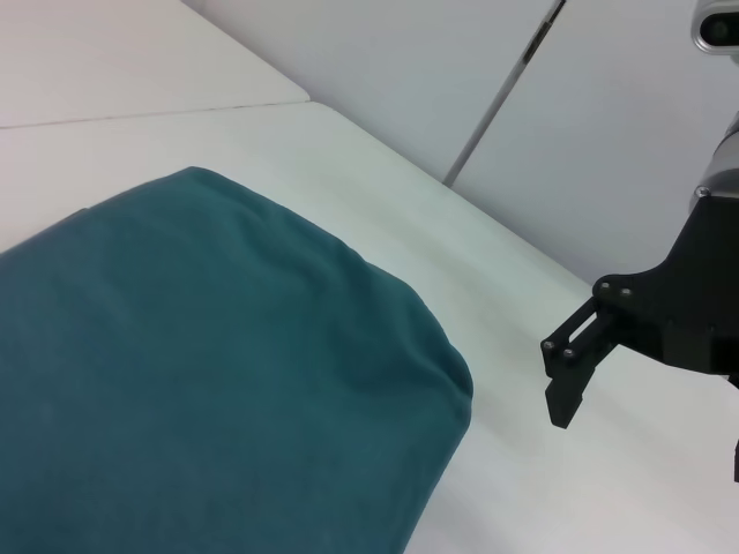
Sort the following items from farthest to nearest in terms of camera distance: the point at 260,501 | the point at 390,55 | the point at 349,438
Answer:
the point at 390,55 > the point at 349,438 > the point at 260,501

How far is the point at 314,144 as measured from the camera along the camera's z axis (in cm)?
71.8

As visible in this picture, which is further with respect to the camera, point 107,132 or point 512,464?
point 107,132

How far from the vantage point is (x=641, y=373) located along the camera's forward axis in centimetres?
64.9

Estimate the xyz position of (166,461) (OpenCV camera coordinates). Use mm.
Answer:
(-83, 76, 302)

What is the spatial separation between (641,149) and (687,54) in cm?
9.9

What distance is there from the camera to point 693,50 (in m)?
0.696

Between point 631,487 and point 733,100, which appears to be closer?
point 631,487

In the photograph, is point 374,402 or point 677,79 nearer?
point 374,402

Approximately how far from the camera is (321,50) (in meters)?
0.840

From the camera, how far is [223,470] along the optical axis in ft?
1.025

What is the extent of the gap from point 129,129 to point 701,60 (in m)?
0.542

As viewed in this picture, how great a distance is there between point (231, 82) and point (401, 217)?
24.1cm

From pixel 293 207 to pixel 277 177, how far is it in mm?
46

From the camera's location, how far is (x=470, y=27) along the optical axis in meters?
0.767

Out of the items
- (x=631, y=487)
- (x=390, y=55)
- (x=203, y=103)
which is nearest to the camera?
(x=631, y=487)

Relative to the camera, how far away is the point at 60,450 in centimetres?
28.1

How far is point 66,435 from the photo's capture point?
28.8cm

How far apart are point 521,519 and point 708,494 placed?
21.4 cm

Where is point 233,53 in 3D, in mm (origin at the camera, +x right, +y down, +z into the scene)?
(-149, -267, 826)

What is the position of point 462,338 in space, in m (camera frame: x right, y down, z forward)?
(0.076, 0.043, 0.533)

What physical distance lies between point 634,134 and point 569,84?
8.5 centimetres

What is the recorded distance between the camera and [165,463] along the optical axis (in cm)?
30.0
